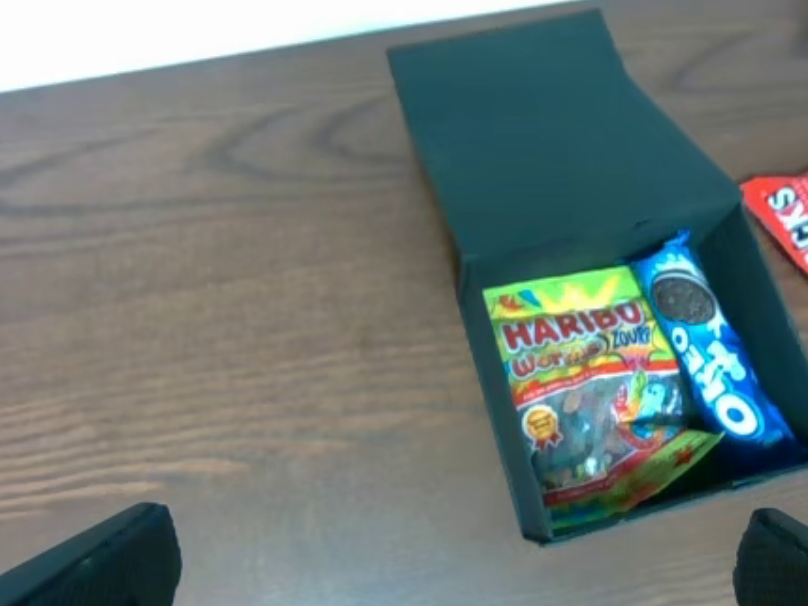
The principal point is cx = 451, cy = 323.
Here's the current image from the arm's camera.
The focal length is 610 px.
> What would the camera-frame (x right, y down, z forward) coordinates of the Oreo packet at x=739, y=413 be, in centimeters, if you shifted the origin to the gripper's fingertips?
(19.5, 2.8, 31.8)
